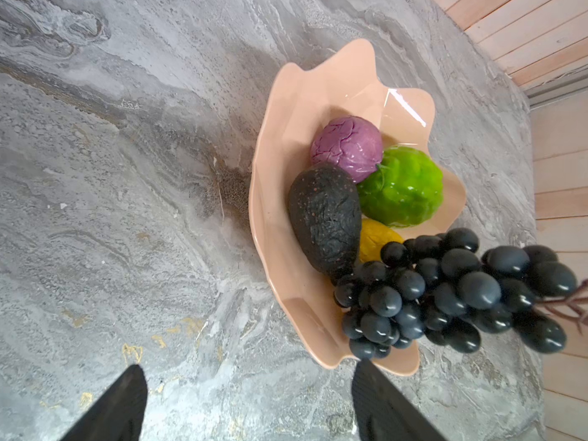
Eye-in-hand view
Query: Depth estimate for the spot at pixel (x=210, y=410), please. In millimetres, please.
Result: Roughly 206 millimetres from the viewpoint.
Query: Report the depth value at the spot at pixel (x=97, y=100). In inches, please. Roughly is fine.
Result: Roughly 7 inches from the viewpoint.
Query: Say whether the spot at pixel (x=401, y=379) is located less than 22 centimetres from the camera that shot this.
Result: no
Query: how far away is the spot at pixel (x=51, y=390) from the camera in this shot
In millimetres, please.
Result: 147 millimetres, roughly.
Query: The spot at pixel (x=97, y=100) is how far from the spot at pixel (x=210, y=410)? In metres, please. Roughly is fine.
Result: Around 0.23 metres, point to point.
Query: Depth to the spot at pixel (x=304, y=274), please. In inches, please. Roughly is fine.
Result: The camera is 9 inches from the spot at pixel (x=304, y=274).
